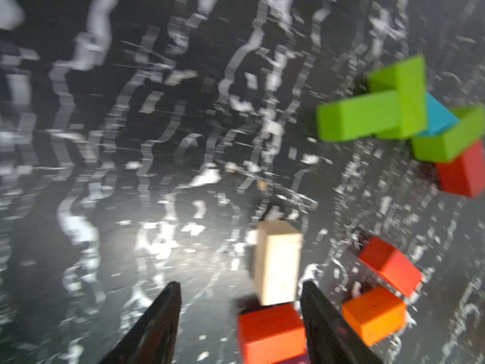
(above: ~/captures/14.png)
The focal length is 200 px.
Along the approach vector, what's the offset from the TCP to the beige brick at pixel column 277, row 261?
57 mm.

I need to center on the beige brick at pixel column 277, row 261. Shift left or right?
Right.

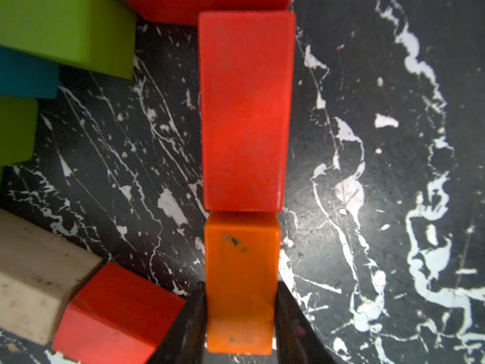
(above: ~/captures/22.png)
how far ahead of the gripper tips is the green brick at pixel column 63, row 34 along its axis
11 mm.

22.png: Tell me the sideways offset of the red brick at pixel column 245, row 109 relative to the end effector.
Right by 1 mm.

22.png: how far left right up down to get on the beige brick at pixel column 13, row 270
Left by 102 mm / up by 13 mm.

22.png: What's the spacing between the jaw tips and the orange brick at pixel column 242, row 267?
25 mm.

